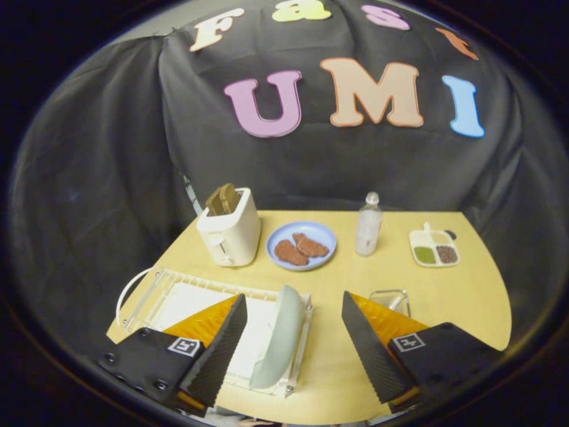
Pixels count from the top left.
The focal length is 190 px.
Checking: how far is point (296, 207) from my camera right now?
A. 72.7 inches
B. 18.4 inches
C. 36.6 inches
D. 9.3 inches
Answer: C. 36.6 inches
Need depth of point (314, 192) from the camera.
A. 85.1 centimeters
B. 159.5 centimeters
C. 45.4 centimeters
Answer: A. 85.1 centimeters
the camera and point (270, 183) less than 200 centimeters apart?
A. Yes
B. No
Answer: A. Yes
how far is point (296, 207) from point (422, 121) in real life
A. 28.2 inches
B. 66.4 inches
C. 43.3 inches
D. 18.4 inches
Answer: A. 28.2 inches
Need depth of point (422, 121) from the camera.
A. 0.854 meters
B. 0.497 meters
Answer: B. 0.497 meters
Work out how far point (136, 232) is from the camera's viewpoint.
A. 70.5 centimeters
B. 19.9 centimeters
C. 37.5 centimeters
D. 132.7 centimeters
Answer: A. 70.5 centimeters
